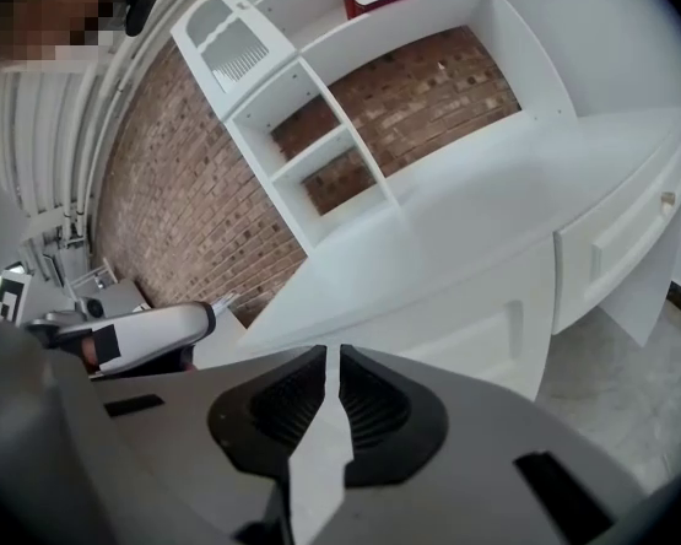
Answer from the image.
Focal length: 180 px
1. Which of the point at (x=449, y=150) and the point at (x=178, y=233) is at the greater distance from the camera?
The point at (x=178, y=233).
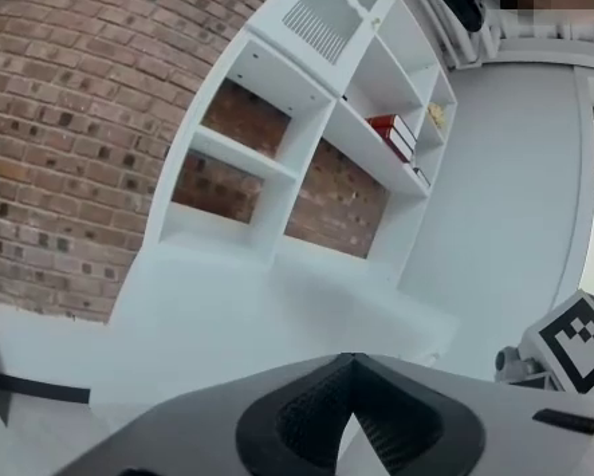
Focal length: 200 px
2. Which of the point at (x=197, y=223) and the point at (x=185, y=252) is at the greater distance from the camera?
The point at (x=197, y=223).
